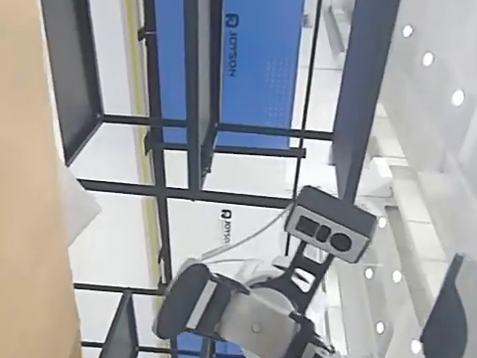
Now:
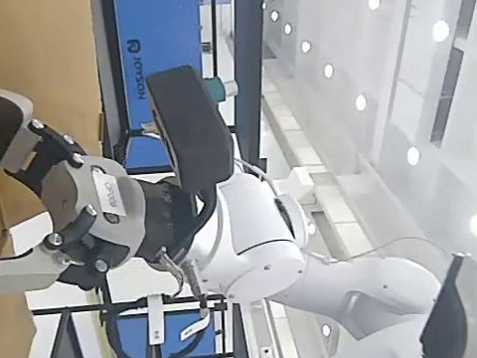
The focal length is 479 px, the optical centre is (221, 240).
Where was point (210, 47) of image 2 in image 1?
[311, 21]
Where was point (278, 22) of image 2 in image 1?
hidden
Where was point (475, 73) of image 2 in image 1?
out of view
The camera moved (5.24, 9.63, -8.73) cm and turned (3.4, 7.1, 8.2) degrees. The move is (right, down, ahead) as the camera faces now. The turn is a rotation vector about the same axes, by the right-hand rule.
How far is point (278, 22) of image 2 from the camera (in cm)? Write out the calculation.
In image 1: hidden, so can't triangulate
Estimated depth ~ 710.2 cm
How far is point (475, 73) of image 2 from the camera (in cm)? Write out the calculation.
In image 1: out of view, so can't triangulate
Estimated depth ~ 461.1 cm
